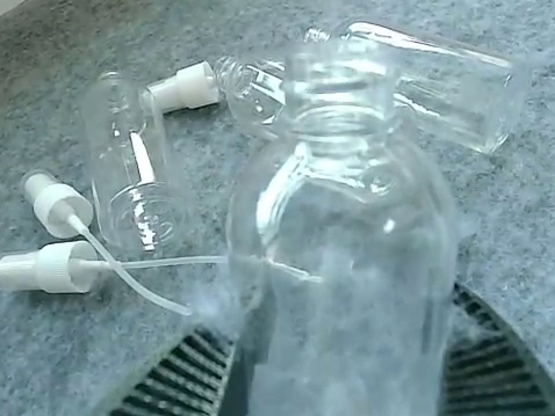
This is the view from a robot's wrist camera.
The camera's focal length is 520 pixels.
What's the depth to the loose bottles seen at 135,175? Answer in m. Roughly 0.281 m.
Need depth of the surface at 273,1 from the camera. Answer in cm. Roughly 35.5 cm.
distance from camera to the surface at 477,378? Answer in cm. Roughly 9.8 cm.
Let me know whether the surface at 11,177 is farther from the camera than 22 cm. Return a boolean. True
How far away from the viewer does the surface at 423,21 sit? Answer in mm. Roughly 305 mm.
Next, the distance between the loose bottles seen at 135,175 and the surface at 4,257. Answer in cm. Roughly 7.3 cm.
